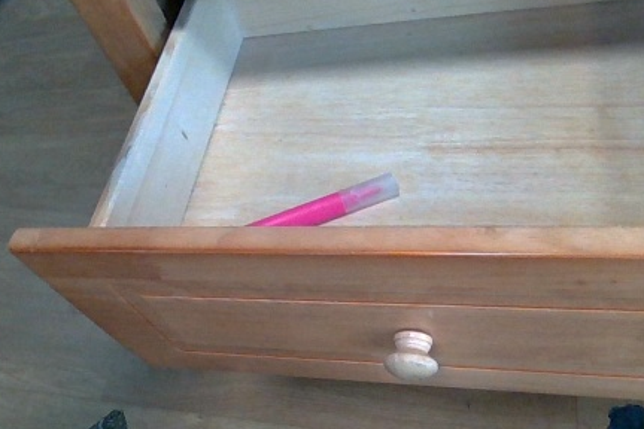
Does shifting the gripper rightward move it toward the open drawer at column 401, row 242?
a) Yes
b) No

a

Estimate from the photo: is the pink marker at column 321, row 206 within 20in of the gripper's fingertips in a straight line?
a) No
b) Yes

b

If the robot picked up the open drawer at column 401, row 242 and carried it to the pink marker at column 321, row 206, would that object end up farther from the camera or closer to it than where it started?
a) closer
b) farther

b

